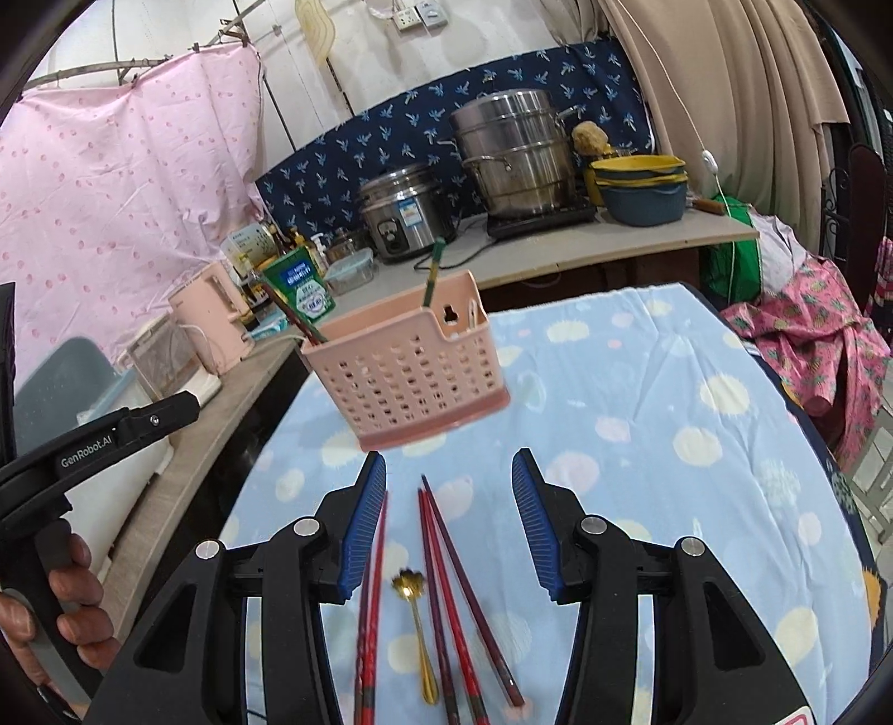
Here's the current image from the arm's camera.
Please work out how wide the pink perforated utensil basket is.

17.8 centimeters

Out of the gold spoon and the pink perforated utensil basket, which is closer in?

the gold spoon

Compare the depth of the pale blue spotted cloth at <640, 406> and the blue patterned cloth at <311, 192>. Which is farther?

the blue patterned cloth

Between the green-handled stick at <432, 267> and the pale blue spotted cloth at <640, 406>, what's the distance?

24.4 centimeters

